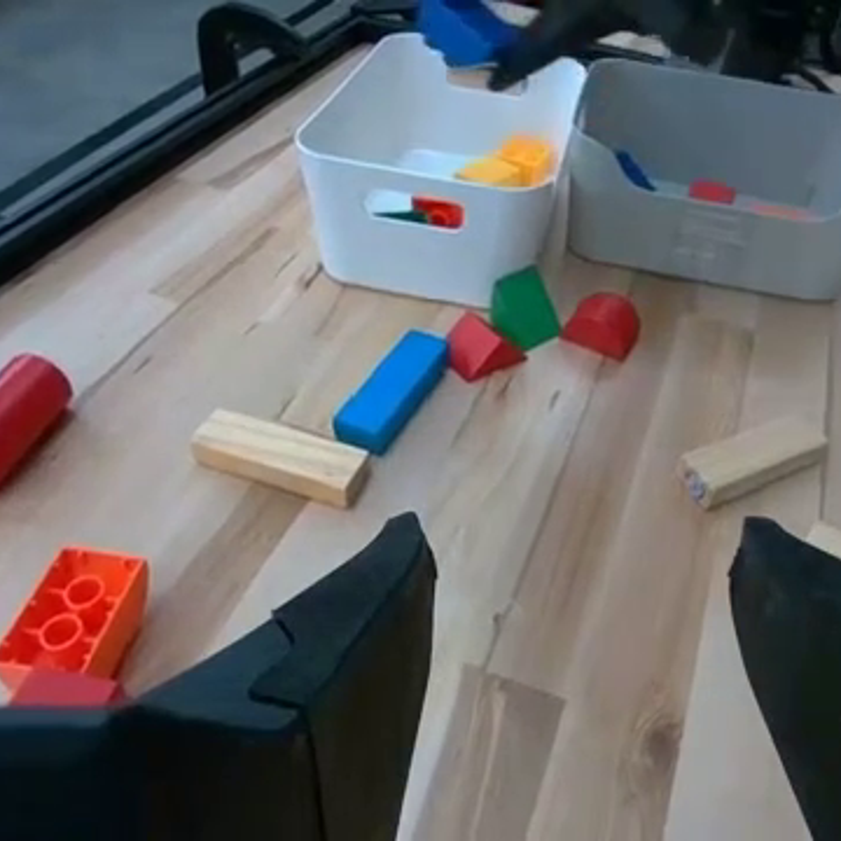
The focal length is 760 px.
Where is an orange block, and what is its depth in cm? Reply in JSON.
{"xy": [73, 629], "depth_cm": 26.1}
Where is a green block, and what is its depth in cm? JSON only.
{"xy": [526, 318], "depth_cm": 41.9}
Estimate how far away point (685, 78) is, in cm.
51.9
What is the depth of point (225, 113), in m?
0.56
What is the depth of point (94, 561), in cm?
27.8
